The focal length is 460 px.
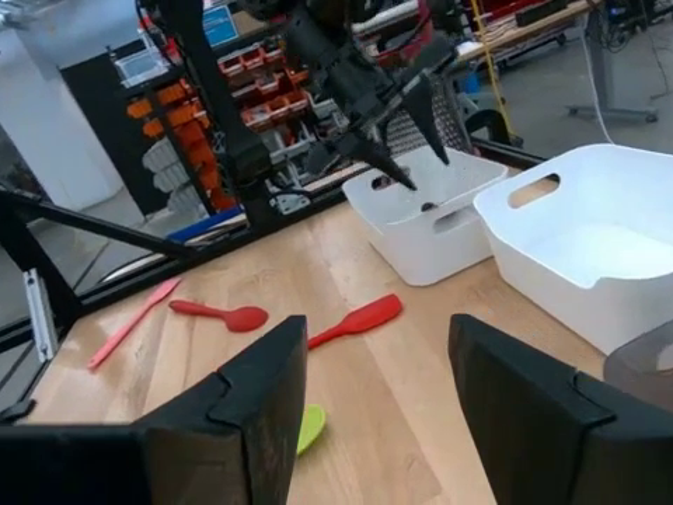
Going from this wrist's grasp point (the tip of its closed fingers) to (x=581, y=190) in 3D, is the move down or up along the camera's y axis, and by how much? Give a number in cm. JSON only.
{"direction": "up", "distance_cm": 7.9}

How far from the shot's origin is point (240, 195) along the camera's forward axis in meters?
0.752

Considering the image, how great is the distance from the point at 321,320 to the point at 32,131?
502.8cm

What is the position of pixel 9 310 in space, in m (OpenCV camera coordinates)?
(-2.338, 0.415, 3.187)

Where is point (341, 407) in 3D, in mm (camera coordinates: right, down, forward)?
(4, 124, 362)

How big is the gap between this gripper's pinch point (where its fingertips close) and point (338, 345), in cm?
33.6

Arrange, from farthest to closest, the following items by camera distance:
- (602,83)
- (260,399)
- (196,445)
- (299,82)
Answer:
(602,83), (299,82), (260,399), (196,445)

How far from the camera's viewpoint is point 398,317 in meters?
0.442

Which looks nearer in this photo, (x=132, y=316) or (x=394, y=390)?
(x=394, y=390)

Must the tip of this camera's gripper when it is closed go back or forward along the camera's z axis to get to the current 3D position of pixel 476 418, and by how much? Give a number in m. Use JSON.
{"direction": "back", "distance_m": 0.019}

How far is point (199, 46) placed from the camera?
64.5cm

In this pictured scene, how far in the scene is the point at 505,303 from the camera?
1.323ft

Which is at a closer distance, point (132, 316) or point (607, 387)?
point (607, 387)

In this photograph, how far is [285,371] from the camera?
7.8cm

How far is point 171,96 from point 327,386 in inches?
97.18

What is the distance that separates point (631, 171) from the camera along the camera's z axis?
1.287 feet

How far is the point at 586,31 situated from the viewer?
2617 mm

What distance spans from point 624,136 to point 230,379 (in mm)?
3006

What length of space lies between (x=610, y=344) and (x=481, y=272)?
0.541 ft

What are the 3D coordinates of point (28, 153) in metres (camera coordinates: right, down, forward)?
(-3.039, -0.976, 4.420)

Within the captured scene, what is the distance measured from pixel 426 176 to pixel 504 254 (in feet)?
0.777

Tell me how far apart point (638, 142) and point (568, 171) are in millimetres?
2445

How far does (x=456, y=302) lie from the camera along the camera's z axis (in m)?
0.429

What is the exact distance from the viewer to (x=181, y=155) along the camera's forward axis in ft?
8.470

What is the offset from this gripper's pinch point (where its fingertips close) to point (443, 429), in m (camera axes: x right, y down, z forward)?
(0.063, 0.102, 0.200)

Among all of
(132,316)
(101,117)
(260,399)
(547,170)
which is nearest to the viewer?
(260,399)

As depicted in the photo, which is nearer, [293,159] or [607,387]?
[607,387]
